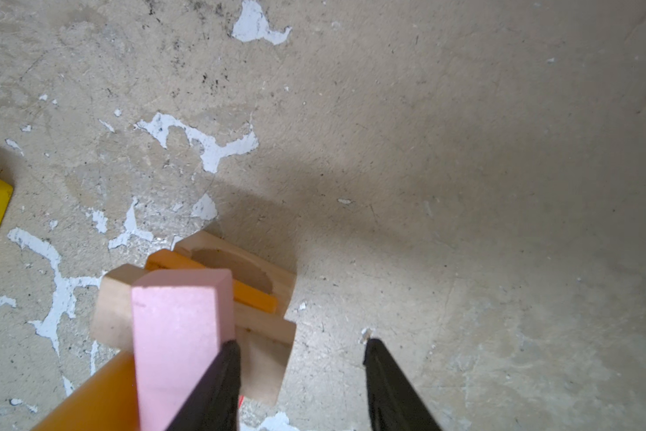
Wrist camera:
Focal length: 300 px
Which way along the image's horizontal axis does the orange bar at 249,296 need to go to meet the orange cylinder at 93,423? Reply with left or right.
Left.
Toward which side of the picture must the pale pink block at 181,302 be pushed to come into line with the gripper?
Right.
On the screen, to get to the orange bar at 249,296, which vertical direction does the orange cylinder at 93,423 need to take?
Up.
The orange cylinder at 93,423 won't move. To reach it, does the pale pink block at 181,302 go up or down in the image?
Down.
